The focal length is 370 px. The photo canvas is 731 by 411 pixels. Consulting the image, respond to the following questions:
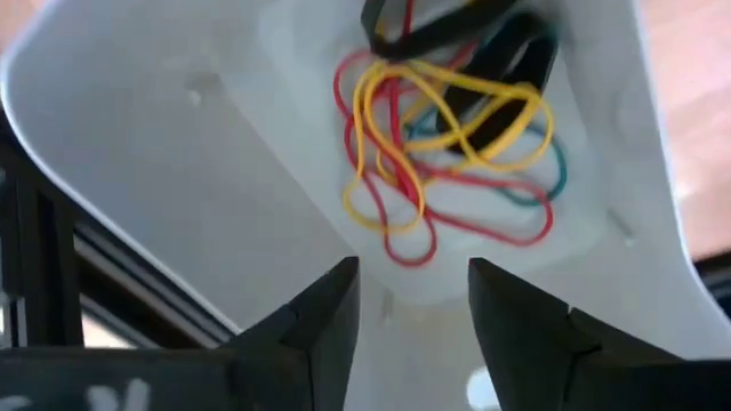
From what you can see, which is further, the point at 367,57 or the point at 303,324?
the point at 367,57

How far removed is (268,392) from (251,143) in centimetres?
13.5

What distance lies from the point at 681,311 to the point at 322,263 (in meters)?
0.140

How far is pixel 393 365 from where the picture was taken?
17.9 centimetres

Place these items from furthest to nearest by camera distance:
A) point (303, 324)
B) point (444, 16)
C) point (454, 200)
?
point (454, 200)
point (444, 16)
point (303, 324)

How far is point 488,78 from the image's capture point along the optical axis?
12.9cm

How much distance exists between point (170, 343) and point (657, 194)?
27.9 cm

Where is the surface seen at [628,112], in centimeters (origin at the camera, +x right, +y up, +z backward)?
(7.7, 2.9, -10.8)

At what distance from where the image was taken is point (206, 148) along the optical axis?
136 mm

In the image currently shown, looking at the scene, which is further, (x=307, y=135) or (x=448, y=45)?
(x=307, y=135)

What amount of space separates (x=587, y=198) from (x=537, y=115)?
0.166ft

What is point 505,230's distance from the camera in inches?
7.32

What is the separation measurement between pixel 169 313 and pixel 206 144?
142 mm

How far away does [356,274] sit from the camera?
0.094 meters

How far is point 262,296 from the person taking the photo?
0.433 feet

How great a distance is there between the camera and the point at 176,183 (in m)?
0.119

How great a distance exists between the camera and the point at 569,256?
0.626ft

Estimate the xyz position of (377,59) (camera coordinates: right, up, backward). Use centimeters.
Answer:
(0.3, 5.9, -14.4)

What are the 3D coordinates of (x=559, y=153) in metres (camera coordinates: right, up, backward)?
(0.083, 0.024, -0.160)

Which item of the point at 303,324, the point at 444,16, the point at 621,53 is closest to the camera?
the point at 303,324

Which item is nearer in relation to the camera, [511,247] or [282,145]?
[282,145]

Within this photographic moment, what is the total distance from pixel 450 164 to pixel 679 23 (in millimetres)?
94

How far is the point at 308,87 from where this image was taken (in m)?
0.153
